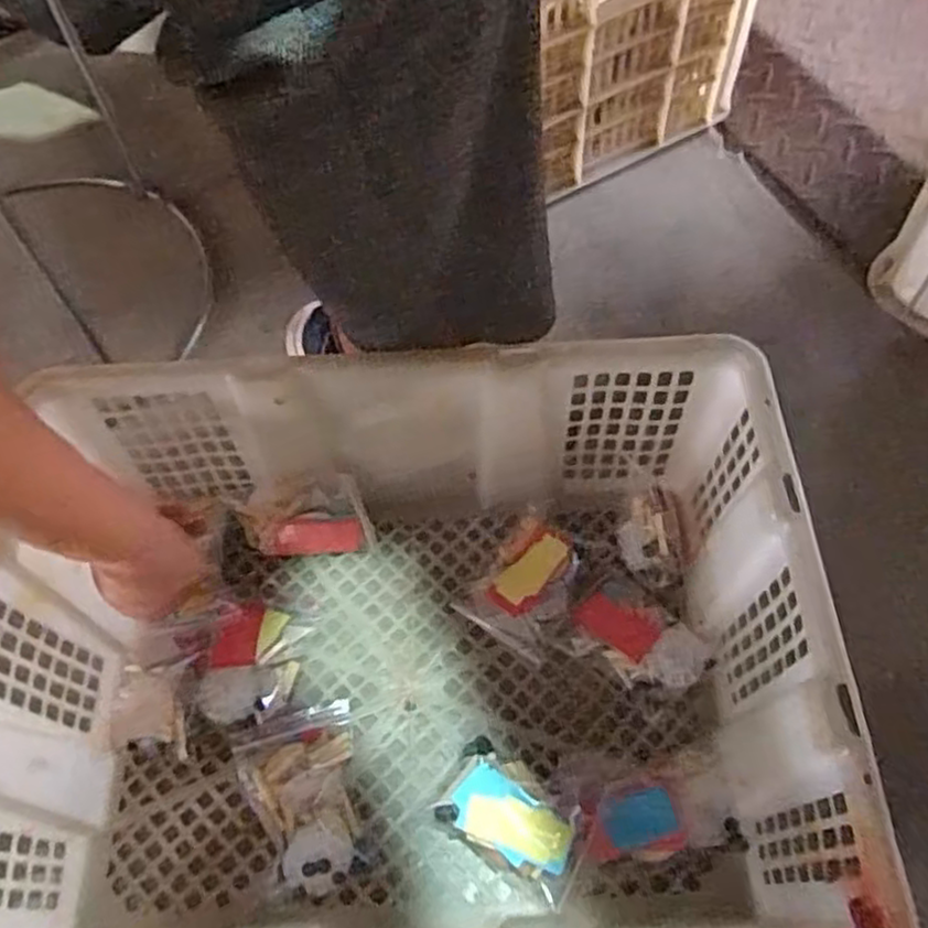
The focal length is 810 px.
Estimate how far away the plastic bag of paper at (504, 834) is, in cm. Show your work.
Edge pixels: (449, 784), (574, 874)
Physical span ≈ 9.9 cm
Span in pixels = √((574 - 449)² + (874 - 784)²) = 154 px
Depth = focal length × physical span / span in pixels = 810 × 9.9 / 154 = 52.1 cm
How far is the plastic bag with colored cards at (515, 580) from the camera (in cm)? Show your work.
Edge pixels: (565, 532), (493, 637)
Physical span ≈ 9.4 cm
Span in pixels = √((565 - 493)² + (637 - 532)²) = 127 px
Depth = focal length × physical span / span in pixels = 810 × 9.4 / 127 = 60.0 cm
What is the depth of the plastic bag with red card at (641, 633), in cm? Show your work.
Edge pixels: (580, 597), (691, 687)
Physical span ≈ 10.0 cm
Span in pixels = √((691 - 580)² + (687 - 597)²) = 143 px
Depth = focal length × physical span / span in pixels = 810 × 10.0 / 143 = 56.6 cm
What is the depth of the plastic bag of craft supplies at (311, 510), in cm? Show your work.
Edge pixels: (245, 535), (366, 510)
Physical span ≈ 9.3 cm
Span in pixels = √((366 - 245)² + (535 - 510)²) = 124 px
Depth = focal length × physical span / span in pixels = 810 × 9.3 / 124 = 60.8 cm
